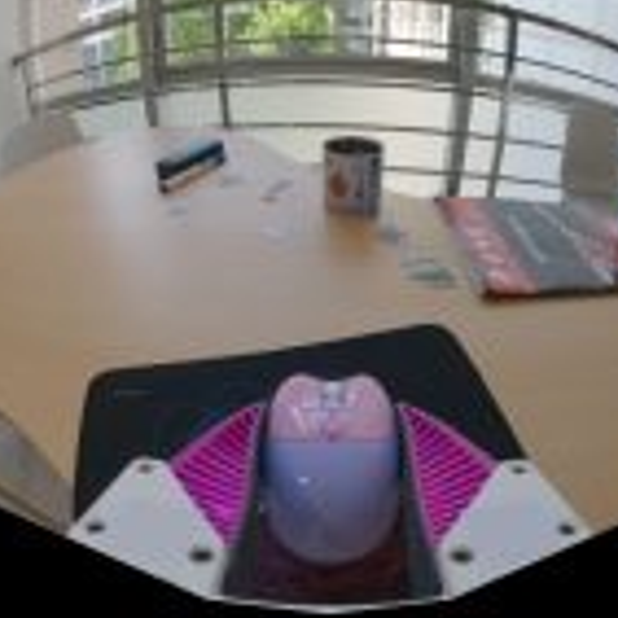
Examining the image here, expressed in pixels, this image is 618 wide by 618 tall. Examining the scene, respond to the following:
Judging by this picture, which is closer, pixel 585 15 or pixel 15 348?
pixel 15 348

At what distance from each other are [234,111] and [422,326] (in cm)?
167.3

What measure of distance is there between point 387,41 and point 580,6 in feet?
3.46

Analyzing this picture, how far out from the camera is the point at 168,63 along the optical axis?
60.15 inches

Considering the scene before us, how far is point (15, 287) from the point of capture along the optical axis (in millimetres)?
368

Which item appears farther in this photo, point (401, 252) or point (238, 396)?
point (401, 252)

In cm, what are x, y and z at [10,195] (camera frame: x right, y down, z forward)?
(-64.6, -21.7, 60.1)

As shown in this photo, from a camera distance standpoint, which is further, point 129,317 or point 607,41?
point 607,41

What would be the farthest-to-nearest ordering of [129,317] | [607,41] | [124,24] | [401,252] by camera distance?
[124,24] > [607,41] > [401,252] > [129,317]

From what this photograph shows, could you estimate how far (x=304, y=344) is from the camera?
30.7 cm

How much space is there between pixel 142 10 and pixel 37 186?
1.35 metres

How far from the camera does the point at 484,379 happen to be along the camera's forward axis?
0.891 feet

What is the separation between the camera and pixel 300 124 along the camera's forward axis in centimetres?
163.0

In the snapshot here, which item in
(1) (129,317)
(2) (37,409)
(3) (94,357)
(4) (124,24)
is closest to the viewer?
(2) (37,409)

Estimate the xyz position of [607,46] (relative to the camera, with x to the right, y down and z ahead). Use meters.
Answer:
(1.409, -1.195, 1.030)

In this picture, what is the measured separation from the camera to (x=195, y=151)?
0.58 meters

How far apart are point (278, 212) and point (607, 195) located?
4.871 feet

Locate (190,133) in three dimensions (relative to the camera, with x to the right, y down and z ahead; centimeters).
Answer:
(-27.4, -38.9, 77.5)

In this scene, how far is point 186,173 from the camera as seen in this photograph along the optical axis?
563 mm

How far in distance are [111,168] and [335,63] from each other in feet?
4.16

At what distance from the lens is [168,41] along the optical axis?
4.754 feet

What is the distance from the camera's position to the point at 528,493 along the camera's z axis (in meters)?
0.08

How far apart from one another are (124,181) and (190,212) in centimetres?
20.9
